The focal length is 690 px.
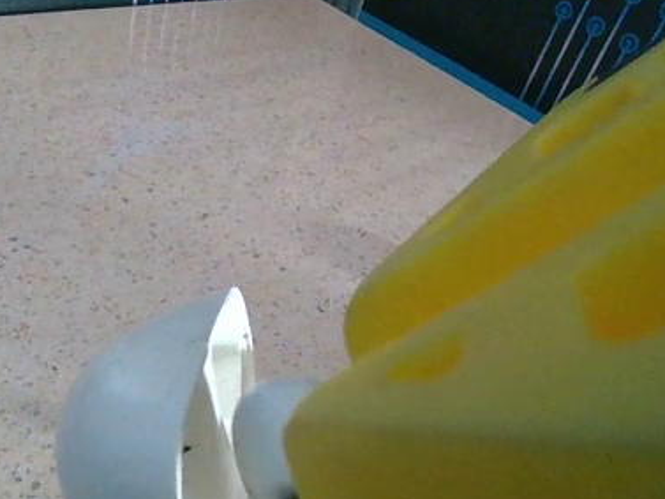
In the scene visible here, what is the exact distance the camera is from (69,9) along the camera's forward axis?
0.61 meters

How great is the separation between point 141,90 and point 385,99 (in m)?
0.22

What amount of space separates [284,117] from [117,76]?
0.426 feet

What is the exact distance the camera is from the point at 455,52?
2.583 feet

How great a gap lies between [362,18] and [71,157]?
19.96 inches

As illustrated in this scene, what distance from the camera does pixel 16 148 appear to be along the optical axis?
0.42 meters

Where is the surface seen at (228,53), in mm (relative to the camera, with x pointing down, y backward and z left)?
(-171, -620, 92)

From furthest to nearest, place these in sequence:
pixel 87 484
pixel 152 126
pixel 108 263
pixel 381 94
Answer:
pixel 381 94, pixel 152 126, pixel 108 263, pixel 87 484

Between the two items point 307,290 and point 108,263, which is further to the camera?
point 307,290

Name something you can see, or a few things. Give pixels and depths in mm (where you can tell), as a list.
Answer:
- lid [138, 450]: 56 mm
- white earbud [268, 457]

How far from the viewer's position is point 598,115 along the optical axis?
0.211ft

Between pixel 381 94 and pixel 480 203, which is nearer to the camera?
pixel 480 203

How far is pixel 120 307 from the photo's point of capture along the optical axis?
34.0cm

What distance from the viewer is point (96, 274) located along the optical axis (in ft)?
1.16

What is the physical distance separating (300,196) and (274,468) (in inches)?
16.04

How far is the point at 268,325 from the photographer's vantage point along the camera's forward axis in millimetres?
359

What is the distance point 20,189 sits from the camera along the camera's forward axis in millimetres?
393

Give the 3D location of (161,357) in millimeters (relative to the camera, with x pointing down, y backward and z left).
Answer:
(11, -67, 17)
